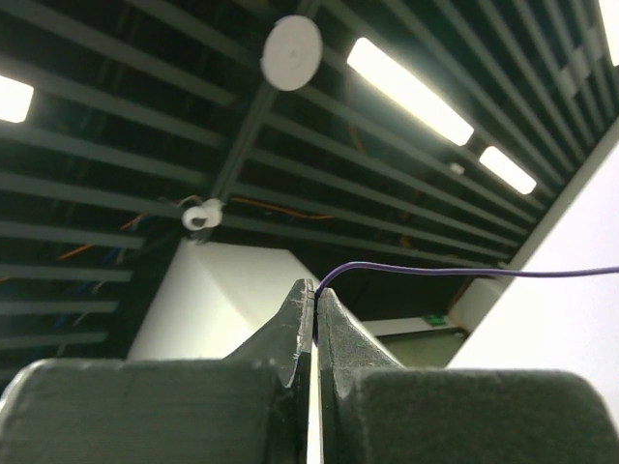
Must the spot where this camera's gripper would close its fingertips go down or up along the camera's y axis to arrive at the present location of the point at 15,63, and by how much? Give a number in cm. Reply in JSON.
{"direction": "up", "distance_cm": 41.2}

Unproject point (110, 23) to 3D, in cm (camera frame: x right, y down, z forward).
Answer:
(-52.4, -55.0, 110.8)

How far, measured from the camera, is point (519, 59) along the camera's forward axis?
2.413 meters

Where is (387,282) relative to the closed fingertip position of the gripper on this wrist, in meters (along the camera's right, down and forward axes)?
(0.559, 0.346, 2.855)

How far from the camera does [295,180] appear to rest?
1.940 meters

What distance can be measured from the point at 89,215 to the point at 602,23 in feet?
10.829

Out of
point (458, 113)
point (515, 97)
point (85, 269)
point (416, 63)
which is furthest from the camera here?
point (515, 97)

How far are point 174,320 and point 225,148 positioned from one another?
2.148 feet

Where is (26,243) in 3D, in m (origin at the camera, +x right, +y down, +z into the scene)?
(-0.863, 0.034, 1.281)

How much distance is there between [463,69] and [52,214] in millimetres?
1976

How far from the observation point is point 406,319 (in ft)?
11.694

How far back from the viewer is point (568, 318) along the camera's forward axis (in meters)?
0.653

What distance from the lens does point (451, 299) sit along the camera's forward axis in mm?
3905

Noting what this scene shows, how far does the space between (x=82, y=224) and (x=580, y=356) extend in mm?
1378

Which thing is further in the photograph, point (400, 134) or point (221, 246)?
point (400, 134)

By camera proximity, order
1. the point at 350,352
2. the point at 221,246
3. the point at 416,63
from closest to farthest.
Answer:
the point at 350,352 < the point at 221,246 < the point at 416,63

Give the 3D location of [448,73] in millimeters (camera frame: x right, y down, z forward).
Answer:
(713, -812, 2129)

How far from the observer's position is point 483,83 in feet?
7.788

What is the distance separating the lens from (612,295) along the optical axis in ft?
2.032

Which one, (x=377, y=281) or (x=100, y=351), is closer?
(x=100, y=351)

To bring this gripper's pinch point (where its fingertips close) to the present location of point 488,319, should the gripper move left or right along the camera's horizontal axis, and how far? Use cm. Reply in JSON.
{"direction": "right", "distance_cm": 31.6}

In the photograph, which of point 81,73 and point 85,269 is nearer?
point 81,73

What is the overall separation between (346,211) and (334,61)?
0.843 m

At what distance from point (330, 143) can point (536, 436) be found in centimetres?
186.4

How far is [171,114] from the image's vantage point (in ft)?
4.342

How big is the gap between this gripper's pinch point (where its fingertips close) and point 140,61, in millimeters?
1199

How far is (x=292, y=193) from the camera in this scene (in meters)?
1.932
